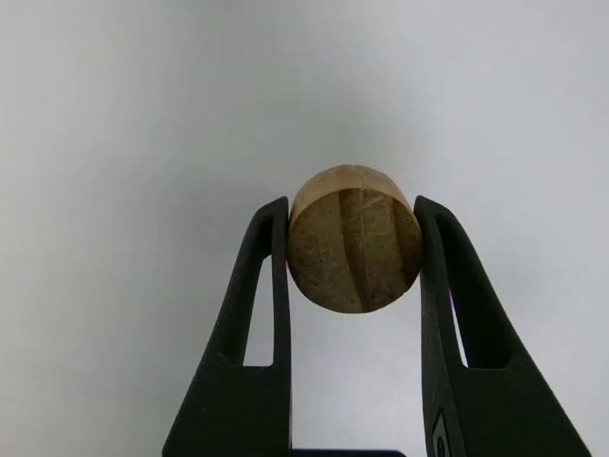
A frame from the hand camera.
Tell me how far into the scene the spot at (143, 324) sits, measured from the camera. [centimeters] Looks like 23.4 cm.
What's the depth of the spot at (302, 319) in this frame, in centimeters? The depth is 23.1 cm.
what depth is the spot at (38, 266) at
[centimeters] I'd say 23.4 cm.
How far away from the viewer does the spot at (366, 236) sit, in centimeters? Maybe 11.3 cm.
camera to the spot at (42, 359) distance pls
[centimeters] The spot at (42, 359) sits about 23.6 cm away.
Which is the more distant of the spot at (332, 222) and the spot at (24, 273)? The spot at (24, 273) is the more distant one.
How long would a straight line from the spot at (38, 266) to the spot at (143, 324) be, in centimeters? Close to 5.9 cm.
